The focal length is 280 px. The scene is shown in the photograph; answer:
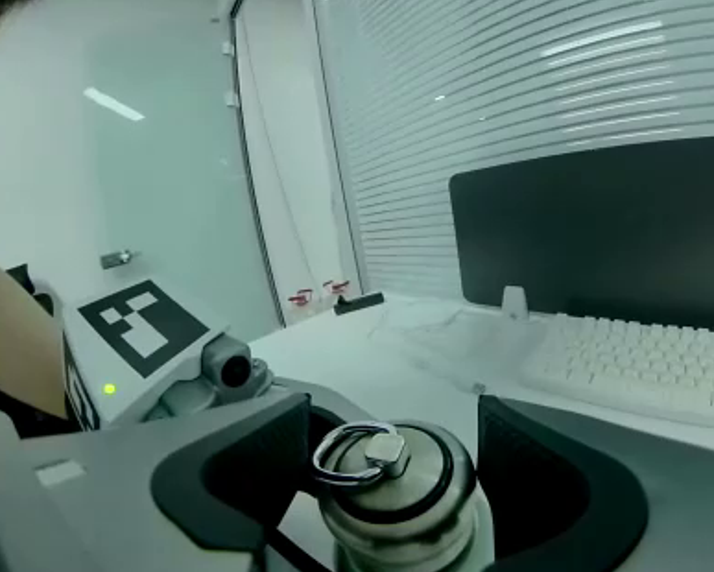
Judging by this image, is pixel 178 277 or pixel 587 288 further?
pixel 178 277

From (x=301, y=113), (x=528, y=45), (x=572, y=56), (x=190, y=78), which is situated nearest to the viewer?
(x=572, y=56)

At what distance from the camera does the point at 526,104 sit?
31.6 cm

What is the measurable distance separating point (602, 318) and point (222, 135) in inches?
66.89

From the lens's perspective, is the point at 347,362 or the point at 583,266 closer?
the point at 583,266

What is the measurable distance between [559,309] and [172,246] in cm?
159.2

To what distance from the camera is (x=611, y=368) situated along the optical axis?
0.213 m

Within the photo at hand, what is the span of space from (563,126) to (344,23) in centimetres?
62.1

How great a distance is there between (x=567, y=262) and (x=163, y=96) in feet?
5.785

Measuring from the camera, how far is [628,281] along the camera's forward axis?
258 millimetres

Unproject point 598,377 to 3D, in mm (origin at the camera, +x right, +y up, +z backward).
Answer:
(236, -97, -212)

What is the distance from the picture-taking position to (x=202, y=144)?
4.160 ft

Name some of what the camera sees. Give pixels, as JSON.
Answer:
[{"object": "ring-topped steel lid", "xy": [384, 469]}]

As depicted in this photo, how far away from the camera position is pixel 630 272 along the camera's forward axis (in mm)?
253

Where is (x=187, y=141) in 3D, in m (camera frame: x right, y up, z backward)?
(-0.890, 0.719, -1.224)

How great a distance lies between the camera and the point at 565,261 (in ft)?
1.058

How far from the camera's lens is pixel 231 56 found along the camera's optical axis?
1.213 meters

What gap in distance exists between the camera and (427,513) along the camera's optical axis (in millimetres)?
69
